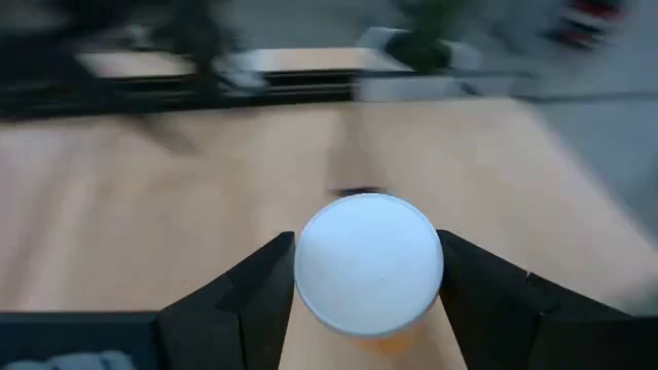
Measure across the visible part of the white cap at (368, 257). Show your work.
Actual size ≈ 4.2 cm
Edge pixels: (368, 194), (368, 335)
Size in the image = 335 - 194 = 141 px
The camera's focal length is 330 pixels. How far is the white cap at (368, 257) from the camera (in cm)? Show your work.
Depth = focal length · actual size / size in the image = 330 · 4.2 / 141 = 9.8 cm
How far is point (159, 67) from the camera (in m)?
0.560
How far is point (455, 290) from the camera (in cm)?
8.9
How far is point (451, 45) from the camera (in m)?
0.421
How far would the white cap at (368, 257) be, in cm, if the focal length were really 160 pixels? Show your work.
Depth = focal length · actual size / size in the image = 160 · 4.2 / 141 = 4.8 cm
